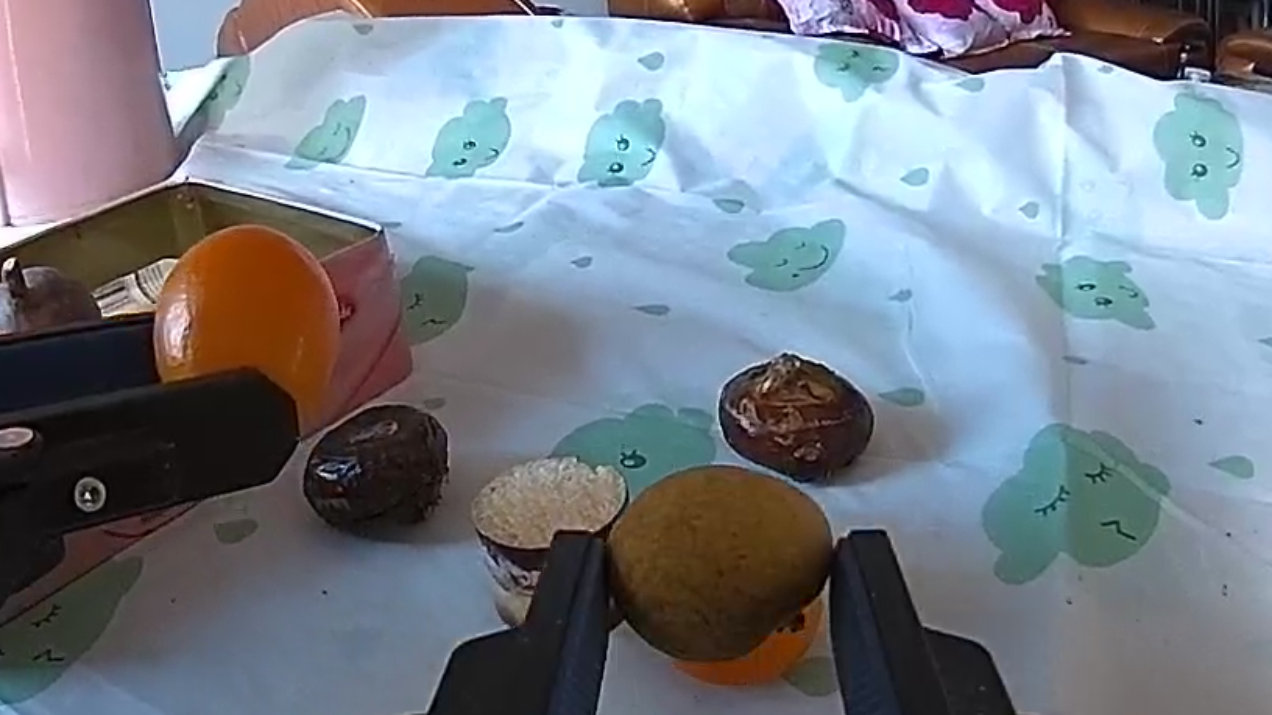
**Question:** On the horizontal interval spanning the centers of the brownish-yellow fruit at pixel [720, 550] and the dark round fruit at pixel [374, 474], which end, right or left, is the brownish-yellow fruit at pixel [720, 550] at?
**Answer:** right

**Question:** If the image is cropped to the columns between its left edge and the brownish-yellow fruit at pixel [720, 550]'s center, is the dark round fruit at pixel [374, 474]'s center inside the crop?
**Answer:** yes

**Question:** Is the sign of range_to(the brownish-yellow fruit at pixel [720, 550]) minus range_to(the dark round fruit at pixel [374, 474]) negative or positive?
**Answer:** negative

